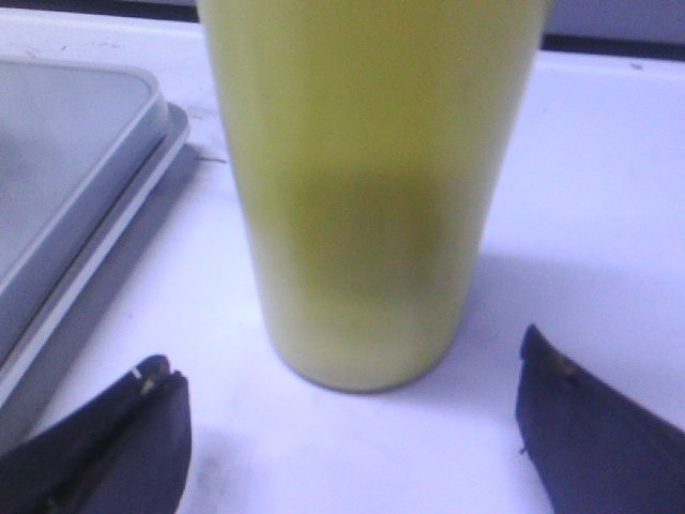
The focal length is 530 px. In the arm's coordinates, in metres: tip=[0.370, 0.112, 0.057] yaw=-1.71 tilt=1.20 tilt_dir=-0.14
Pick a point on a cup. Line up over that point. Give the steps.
Cup: at (369, 109)
Spot straight below the gripper: (352, 463)
Offset right in the image ≈ 0.003 m
Offset up in the image ≈ 0.009 m
Image right, in the arm's axes = (cos(yaw), sin(yaw)) = (cos(-1.71), sin(-1.71)) = (-0.139, -0.990)
Image up, in the arm's axes = (-sin(yaw), cos(yaw)) = (0.990, -0.139)
Move = offset right × image right + offset up × image up = 0.003 × (-0.139, -0.990) + 0.009 × (0.990, -0.139) = (0.008, -0.004) m
Target = tip + move = (0.370, 0.112) + (0.008, -0.004) = (0.378, 0.108) m
Distance to move = √(0.008² + (-0.004)²) = 0.009 m
Lined up before the move (within 0.02 m)? 0.009 < 0.02, so yes
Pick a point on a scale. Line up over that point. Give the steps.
Scale: at (77, 193)
Spot straight below the gripper: (352, 463)
Offset right in the image ≈ -0.083 m
Offset up in the image ≈ 0.067 m
Image right, in the arm's axes = (cos(yaw), sin(yaw)) = (cos(-1.71), sin(-1.71)) = (-0.139, -0.990)
Image up, in the arm's axes = (-sin(yaw), cos(yaw)) = (0.990, -0.139)
Move = offset right × image right + offset up × image up = -0.083 × (-0.139, -0.990) + 0.067 × (0.990, -0.139) = (0.078, 0.073) m
Target = tip + move = (0.370, 0.112) + (0.078, 0.073) = (0.448, 0.185) m
Distance to move = √(0.078² + 0.073²) = 0.107 m
Lined up before the move (within 0.02 m)? 0.107 ≥ 0.02, so no
